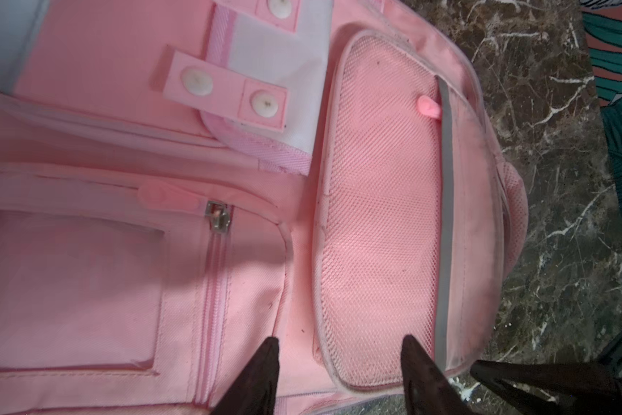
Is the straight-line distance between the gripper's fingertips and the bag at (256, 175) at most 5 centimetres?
No.
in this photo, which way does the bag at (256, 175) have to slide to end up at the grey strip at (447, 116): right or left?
Right.
